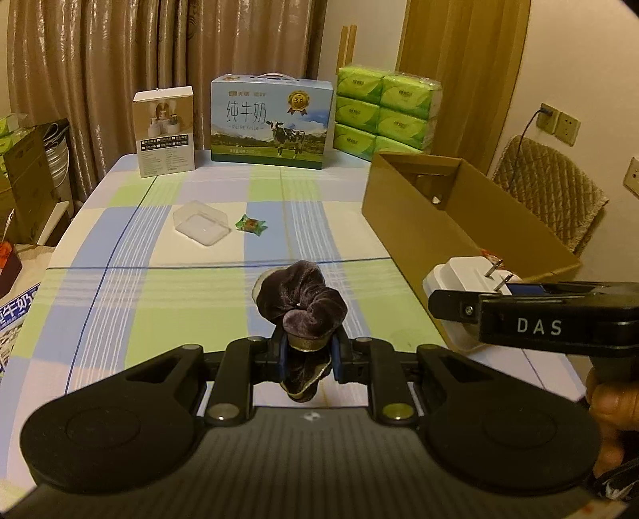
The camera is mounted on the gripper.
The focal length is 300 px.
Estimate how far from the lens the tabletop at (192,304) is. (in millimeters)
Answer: 360 millimetres
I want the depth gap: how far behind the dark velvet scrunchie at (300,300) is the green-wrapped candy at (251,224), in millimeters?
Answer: 340 millimetres
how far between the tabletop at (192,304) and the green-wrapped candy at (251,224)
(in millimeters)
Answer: 177 millimetres
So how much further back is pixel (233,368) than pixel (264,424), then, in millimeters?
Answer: 25 millimetres
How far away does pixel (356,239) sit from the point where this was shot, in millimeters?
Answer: 506 millimetres
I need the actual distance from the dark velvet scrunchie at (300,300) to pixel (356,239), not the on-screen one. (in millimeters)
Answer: 374 millimetres
